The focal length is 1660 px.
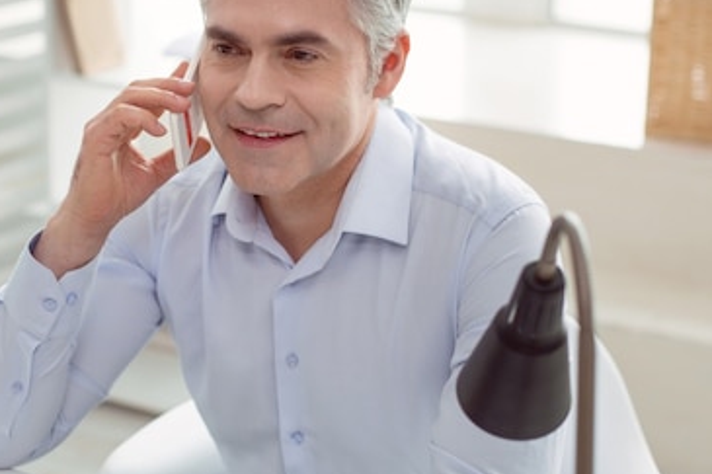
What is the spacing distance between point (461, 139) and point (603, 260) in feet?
1.25

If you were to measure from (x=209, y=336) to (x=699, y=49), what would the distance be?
63.0 inches

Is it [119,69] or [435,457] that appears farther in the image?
[119,69]

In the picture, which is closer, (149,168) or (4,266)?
(149,168)

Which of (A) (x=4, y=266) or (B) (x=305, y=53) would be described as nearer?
(B) (x=305, y=53)

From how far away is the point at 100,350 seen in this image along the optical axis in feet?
6.32

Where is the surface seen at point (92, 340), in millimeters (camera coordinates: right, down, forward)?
(-308, 121, 1922)

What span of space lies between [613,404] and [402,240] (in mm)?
330

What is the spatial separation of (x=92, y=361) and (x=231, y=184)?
0.87 feet

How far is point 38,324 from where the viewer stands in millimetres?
1831

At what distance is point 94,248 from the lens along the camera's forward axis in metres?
1.85

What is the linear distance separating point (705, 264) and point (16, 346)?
5.94ft

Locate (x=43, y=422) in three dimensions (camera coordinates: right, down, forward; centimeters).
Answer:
(-35, 21, 186)

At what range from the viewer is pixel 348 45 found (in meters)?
1.79

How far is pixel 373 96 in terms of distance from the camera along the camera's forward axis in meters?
1.88

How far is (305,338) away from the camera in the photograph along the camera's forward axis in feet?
6.04

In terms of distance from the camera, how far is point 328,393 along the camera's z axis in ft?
6.03

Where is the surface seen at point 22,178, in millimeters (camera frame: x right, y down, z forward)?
(-746, -131, 3677)

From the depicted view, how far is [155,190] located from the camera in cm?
190

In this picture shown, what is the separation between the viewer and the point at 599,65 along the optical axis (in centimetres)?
365

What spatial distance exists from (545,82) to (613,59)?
244mm
